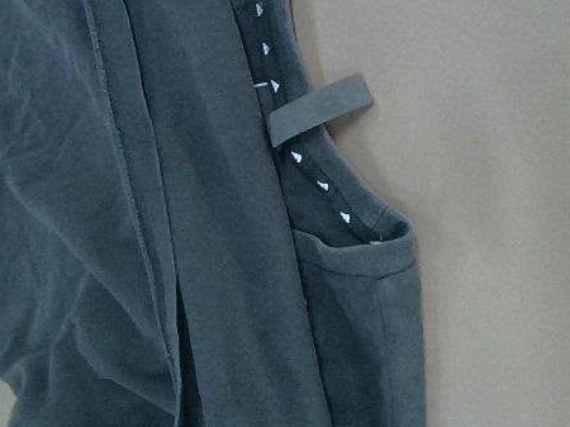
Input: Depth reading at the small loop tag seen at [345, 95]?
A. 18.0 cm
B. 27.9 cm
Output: B
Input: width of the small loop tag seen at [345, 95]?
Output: 1.6 cm
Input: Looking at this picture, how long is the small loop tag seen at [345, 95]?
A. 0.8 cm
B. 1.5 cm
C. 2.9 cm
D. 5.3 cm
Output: D
